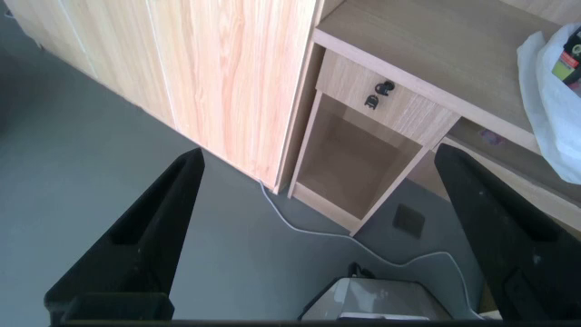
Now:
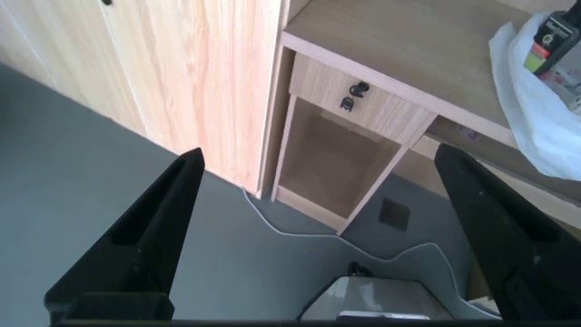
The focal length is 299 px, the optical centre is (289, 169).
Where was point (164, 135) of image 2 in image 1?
[191, 127]
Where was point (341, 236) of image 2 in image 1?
[354, 237]
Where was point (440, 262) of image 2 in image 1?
[453, 271]
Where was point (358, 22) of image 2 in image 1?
[387, 24]
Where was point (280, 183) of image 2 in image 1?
[298, 180]
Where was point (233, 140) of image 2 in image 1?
[257, 133]
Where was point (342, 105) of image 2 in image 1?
[367, 103]
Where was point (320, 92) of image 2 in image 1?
[346, 89]
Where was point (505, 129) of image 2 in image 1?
[528, 133]
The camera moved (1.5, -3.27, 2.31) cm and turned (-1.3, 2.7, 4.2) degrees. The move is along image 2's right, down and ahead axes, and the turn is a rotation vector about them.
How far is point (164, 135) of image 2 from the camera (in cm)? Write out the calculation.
In image 1: (191, 127)
Lens distortion: small
With the camera's turn undone = (191, 127) rotated by (1.3, -2.7, -4.2) degrees = (172, 127)
Shift in x = 172 - 164 = 8 px, too small to triangulate
Estimated depth ≈ 97.7 cm
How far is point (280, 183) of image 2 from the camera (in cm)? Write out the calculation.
In image 1: (298, 180)
Lens distortion: small
With the camera's turn undone = (298, 180) rotated by (1.3, -2.7, -4.2) degrees = (284, 173)
Shift in y = 173 - 183 = -10 px
Pixels from centre = 173 - 169 = 4 px
Depth = (focal length × move down - pixels from centre × move ahead) / shift = (299 × (-3.27) - 4 × 2.31) / (-10) = (-977.73 - 9.24) / (-10) = -986.97 / (-10) = 98.7 cm
